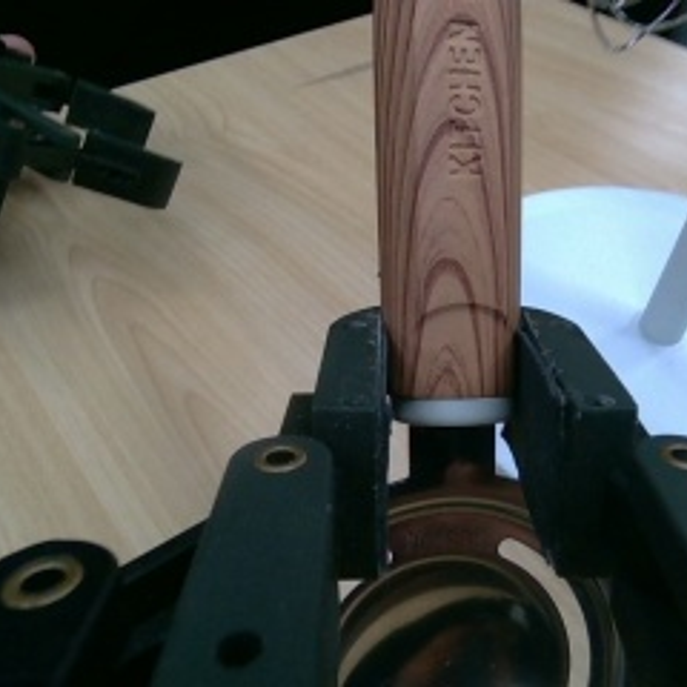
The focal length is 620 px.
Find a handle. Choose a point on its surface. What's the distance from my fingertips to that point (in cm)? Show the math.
Where the fingertips would meet: at (462, 379), depth ≈ 11.2 cm
Handle: at (447, 173), depth ≈ 9.4 cm
Forward = object depth − fingertip depth = 9.4 − 11.2 = -1.8 cm
Right of the fingertips ≈ -0.4 cm
Down from the fingertips ≈ -3.2 cm
Straight-line distance = √(forward² + right² + down²) = √((-1.8)² + (-0.4)² + (-3.2)²) = 3.7 cm
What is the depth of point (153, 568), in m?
0.066
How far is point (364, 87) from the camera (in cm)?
42.9
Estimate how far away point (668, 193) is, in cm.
35.4
